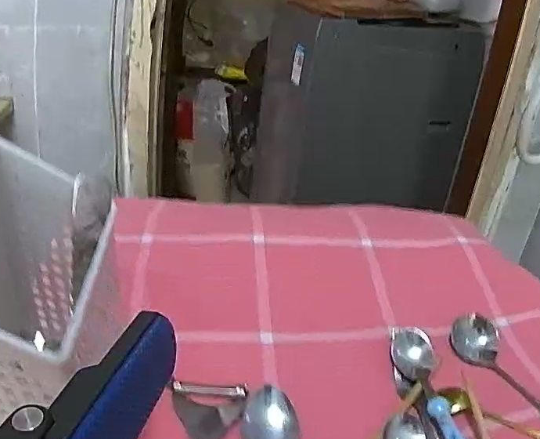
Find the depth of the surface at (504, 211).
Approximately 37.5 inches
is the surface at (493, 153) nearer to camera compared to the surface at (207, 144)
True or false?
True
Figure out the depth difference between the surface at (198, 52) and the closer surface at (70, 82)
Approximately 47.0 inches
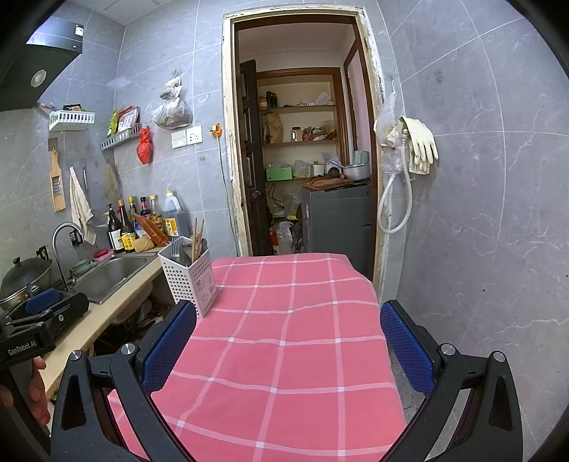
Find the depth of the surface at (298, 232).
Approximately 82.0 inches
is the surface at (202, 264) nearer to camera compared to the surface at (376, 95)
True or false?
True
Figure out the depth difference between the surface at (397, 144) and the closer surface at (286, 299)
Approximately 9.6 inches
